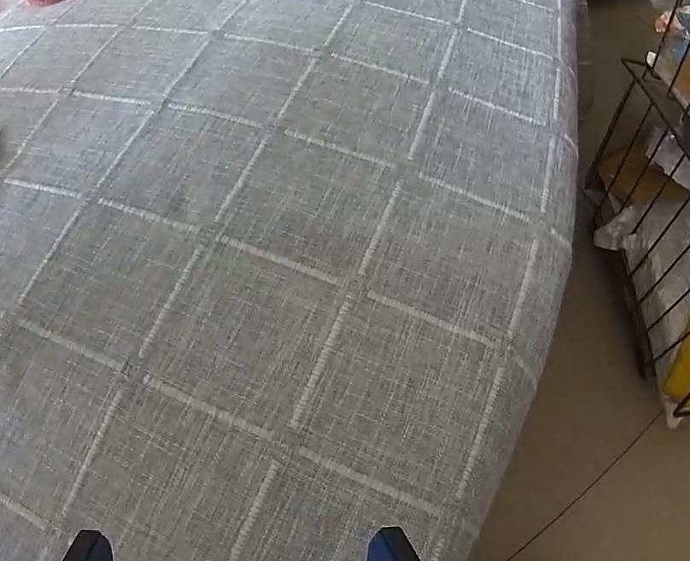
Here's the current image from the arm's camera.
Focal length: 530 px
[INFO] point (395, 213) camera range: 245 mm
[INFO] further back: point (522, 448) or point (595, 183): Point (595, 183)
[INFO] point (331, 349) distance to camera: 210 mm
